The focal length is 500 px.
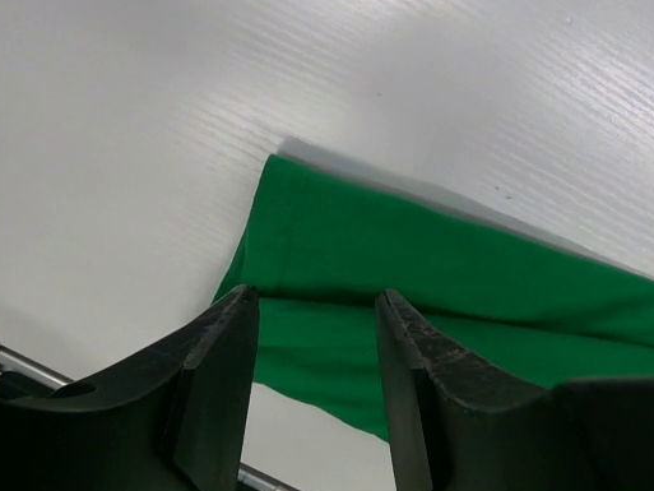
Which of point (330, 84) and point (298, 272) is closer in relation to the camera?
point (330, 84)

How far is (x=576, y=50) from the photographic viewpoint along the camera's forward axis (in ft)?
0.682

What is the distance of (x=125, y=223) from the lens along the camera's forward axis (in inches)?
10.75

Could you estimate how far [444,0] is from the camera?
0.682 ft

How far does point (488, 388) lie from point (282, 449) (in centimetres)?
27.9

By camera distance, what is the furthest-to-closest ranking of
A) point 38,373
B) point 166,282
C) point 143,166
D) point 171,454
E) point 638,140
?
point 38,373 → point 166,282 → point 143,166 → point 638,140 → point 171,454

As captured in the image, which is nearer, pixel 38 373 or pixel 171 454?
pixel 171 454

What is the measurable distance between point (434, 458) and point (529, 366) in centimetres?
20.4

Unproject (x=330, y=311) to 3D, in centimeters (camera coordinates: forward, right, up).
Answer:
(26.3, 0.2, -3.5)

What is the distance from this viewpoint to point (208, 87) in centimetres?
23.7

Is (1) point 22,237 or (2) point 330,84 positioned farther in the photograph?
(1) point 22,237

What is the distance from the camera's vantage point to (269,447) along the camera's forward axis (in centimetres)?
32.5

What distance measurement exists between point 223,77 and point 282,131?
3.7 centimetres

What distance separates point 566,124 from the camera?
220 mm

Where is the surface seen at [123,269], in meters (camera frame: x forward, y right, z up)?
(0.285, -0.116, -0.014)

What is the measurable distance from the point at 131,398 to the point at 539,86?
0.210m

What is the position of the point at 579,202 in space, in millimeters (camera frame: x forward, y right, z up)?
(233, 120, 21)

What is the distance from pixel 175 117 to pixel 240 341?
0.152 meters

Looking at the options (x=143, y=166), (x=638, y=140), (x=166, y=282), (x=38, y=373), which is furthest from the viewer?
(x=38, y=373)

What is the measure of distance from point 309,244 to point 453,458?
7.47 inches

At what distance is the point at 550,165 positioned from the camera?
8.99 inches

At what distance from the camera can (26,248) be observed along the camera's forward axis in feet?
0.949

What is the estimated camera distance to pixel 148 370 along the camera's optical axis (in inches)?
3.40
